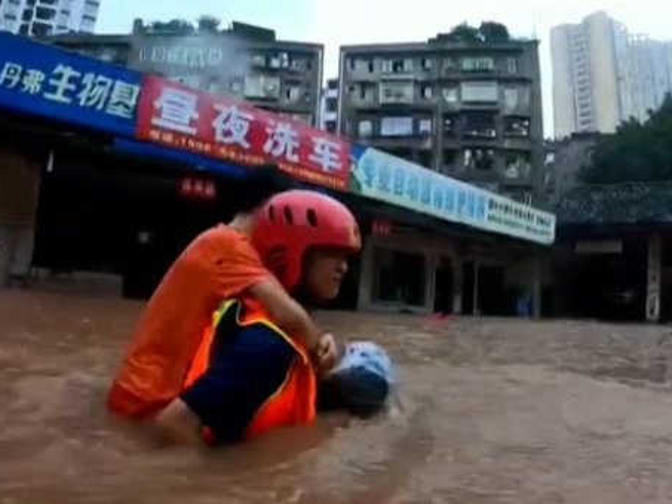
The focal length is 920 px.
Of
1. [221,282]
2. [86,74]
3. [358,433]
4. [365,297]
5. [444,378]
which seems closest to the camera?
[221,282]

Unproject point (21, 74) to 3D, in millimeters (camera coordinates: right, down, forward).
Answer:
(-3937, -2221, 11330)

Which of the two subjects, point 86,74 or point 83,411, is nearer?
point 83,411

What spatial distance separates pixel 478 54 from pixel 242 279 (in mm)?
49704

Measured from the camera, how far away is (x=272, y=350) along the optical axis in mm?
2145

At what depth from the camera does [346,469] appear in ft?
7.60

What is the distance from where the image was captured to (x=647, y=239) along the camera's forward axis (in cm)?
2307

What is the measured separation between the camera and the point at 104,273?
1484 cm

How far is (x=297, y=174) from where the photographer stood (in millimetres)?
14816

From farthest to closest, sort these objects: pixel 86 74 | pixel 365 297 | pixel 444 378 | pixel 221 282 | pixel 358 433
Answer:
pixel 365 297 → pixel 86 74 → pixel 444 378 → pixel 358 433 → pixel 221 282

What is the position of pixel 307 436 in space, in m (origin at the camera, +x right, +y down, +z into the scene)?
(-0.07, 0.48, 2.41)

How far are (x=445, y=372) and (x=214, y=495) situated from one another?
3.62 m

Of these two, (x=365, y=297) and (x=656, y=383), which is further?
(x=365, y=297)

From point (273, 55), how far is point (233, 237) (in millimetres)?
50284

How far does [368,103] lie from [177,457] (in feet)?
159

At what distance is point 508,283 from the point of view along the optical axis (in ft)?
79.0

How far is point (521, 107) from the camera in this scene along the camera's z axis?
47.8 meters

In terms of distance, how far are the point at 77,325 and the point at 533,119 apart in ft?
139

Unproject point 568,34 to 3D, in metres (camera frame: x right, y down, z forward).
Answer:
(16.04, -15.00, 64.53)

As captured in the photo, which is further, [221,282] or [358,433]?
[358,433]

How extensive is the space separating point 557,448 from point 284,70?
49.9 meters

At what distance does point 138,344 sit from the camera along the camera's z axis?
7.84 ft

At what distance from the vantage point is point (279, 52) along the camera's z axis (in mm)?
51497
